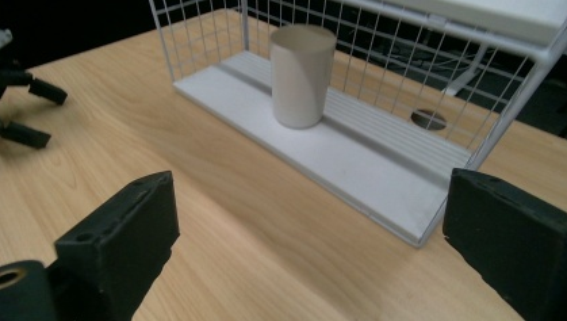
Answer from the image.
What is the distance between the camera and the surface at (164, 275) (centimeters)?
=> 25.7 cm.
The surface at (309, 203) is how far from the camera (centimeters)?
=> 31.5 cm.
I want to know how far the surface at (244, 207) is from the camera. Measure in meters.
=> 0.309 m.
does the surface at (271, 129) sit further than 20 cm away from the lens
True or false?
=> True.
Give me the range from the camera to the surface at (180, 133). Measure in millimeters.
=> 386 mm.
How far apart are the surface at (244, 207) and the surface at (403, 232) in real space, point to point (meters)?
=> 0.160 m.
